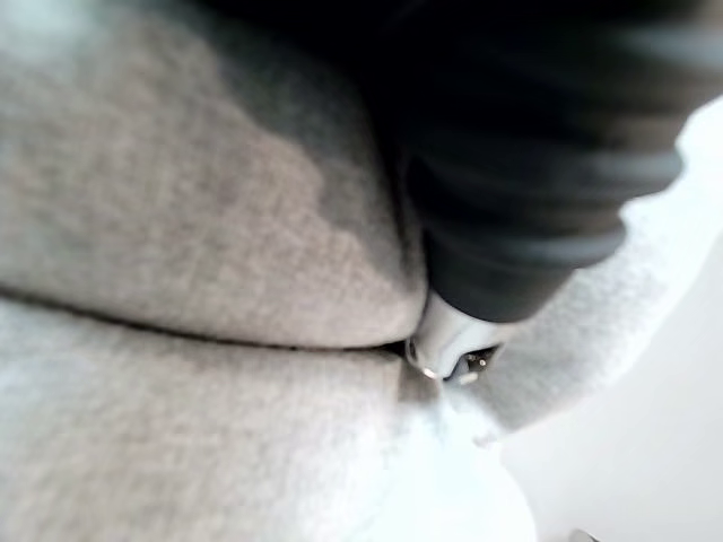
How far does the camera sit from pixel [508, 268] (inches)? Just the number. 2.4
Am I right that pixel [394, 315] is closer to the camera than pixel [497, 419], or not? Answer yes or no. Yes
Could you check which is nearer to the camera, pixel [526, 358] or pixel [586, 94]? pixel [586, 94]
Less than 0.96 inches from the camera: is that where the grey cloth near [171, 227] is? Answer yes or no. No
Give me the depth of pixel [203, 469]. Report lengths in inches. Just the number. 2.2
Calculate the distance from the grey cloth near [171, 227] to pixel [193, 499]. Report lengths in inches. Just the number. 1.7
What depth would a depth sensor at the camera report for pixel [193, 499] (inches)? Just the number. 2.1
